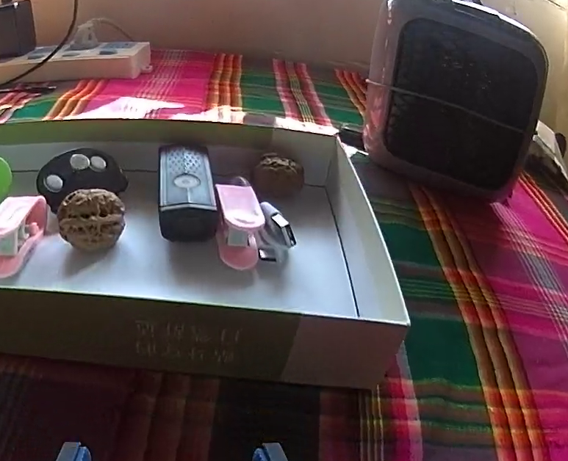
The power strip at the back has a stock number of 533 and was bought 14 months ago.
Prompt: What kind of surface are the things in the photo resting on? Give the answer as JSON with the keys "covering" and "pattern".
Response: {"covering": "cloth", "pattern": "multicoloured plaid"}

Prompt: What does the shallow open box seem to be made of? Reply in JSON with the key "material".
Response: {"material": "cardboard"}

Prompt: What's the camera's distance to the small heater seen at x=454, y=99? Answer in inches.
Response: ~10.7 inches

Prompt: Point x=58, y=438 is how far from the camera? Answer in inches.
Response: ~4.8 inches

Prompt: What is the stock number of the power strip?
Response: 533

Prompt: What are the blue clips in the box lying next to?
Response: The clips in the box are pink, not blue, and they lie near the walnuts.

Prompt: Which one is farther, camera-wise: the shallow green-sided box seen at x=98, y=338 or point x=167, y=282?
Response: Point x=167, y=282

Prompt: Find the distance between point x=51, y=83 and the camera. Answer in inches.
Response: ~16.1 inches

